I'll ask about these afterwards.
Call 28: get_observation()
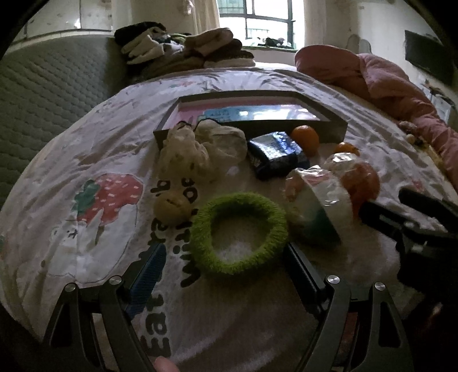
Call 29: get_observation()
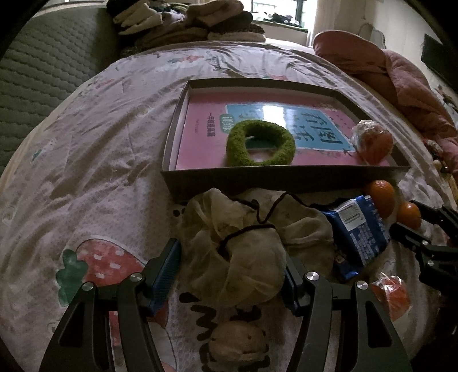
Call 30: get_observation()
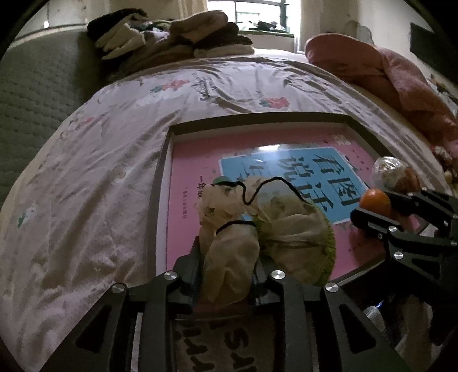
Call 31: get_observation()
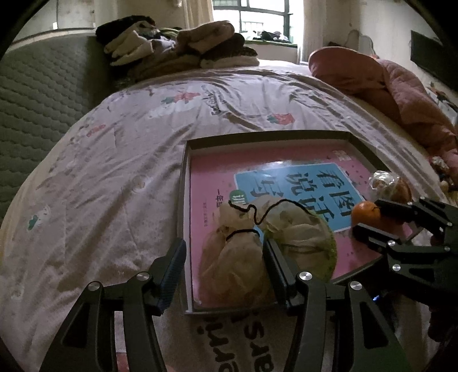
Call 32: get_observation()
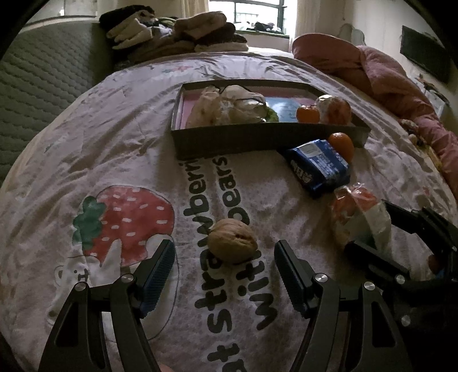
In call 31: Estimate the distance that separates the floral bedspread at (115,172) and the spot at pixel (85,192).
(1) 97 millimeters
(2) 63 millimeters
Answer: (2) 63 millimeters
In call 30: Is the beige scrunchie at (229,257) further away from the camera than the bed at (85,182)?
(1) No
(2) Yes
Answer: (1) No
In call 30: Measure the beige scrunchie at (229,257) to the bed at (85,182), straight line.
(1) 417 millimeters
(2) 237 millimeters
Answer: (2) 237 millimeters
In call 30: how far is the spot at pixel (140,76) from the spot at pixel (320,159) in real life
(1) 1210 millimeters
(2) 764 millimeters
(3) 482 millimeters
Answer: (2) 764 millimeters
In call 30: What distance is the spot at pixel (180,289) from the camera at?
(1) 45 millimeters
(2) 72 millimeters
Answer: (2) 72 millimeters
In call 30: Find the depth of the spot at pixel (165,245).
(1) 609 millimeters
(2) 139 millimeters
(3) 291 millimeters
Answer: (2) 139 millimeters
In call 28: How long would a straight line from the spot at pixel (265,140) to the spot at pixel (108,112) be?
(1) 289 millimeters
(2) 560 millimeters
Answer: (2) 560 millimeters
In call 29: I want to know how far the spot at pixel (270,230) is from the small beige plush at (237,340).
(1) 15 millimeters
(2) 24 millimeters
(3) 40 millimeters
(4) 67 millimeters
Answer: (4) 67 millimeters
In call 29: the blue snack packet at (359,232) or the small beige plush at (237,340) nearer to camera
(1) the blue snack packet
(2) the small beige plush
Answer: (2) the small beige plush
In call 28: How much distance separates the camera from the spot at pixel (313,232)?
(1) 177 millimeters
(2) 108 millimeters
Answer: (2) 108 millimeters
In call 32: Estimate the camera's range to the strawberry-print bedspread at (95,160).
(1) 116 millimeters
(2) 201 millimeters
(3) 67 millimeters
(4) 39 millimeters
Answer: (2) 201 millimeters
